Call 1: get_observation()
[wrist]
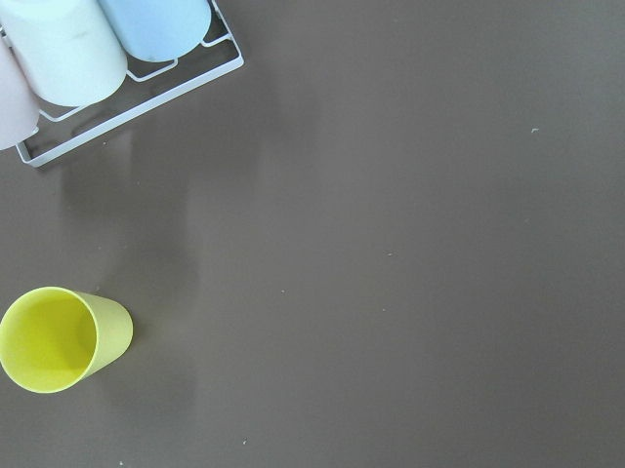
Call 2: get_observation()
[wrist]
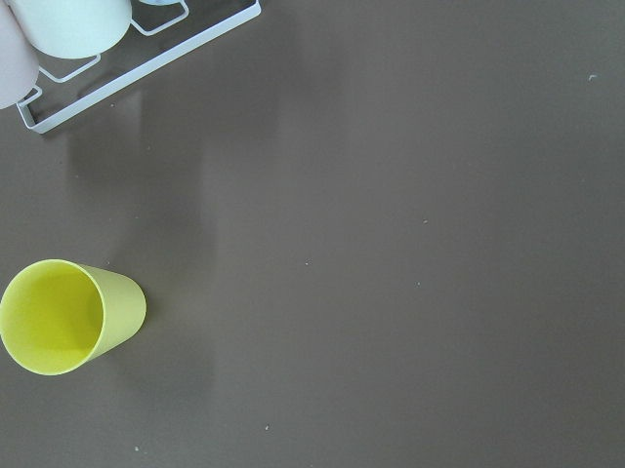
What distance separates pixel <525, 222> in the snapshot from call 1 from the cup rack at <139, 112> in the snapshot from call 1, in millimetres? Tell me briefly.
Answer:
Roughly 370 mm.
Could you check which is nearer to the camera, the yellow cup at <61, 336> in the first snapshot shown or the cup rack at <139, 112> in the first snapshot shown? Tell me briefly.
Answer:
Going with the yellow cup.
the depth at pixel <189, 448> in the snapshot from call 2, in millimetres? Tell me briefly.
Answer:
About 369 mm.
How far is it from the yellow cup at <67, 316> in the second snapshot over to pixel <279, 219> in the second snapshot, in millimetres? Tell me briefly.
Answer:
I'd say 185 mm.
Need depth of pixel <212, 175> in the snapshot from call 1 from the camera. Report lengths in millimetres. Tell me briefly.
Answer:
That's 421 mm.
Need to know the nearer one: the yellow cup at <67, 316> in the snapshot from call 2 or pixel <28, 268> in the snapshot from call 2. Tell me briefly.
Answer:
Should be pixel <28, 268> in the snapshot from call 2.
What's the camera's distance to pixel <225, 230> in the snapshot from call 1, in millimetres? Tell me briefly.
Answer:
I'd say 414 mm.
